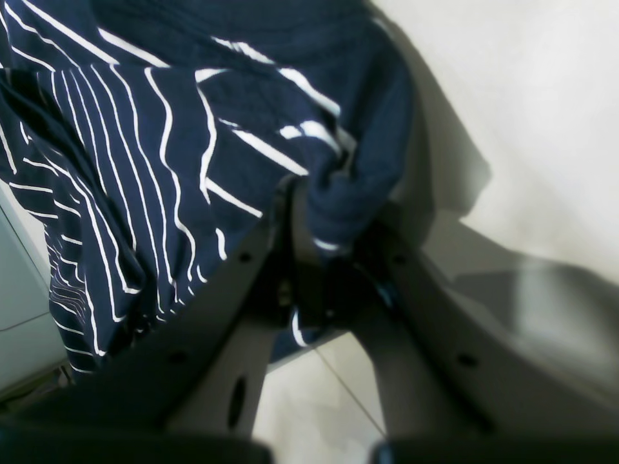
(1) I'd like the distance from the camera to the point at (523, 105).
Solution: 8.1 cm
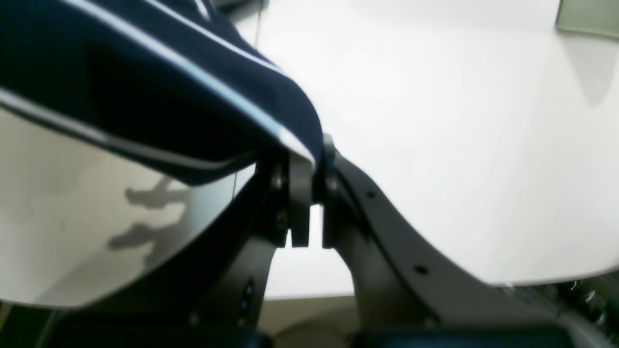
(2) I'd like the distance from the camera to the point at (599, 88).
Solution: 37.6 cm
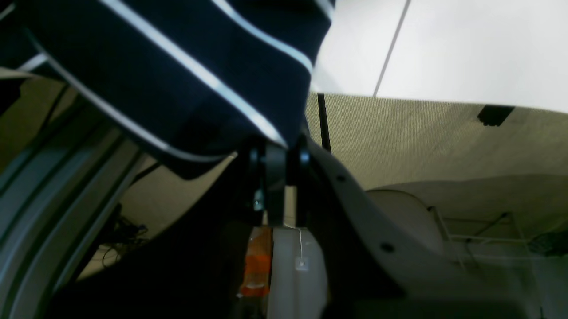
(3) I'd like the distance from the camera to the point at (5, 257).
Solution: 15.0 cm
